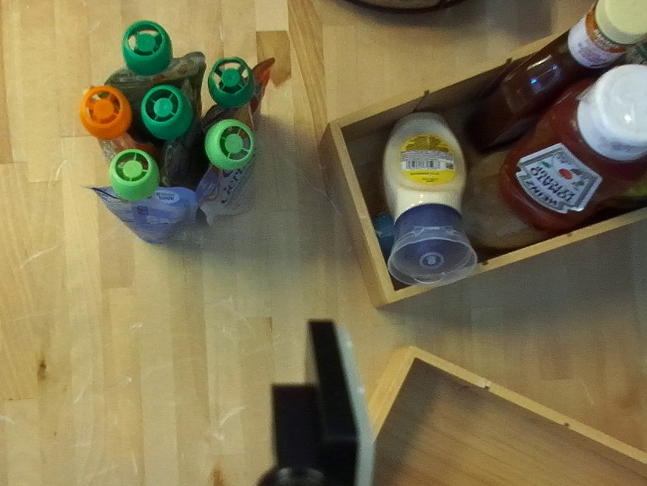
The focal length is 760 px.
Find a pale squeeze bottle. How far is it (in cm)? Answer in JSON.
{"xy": [426, 193], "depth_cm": 55.4}
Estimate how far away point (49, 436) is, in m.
0.630
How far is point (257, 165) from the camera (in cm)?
64.1
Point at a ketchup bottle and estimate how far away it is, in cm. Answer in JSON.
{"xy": [572, 156], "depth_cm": 49.4}
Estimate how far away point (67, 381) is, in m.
0.632
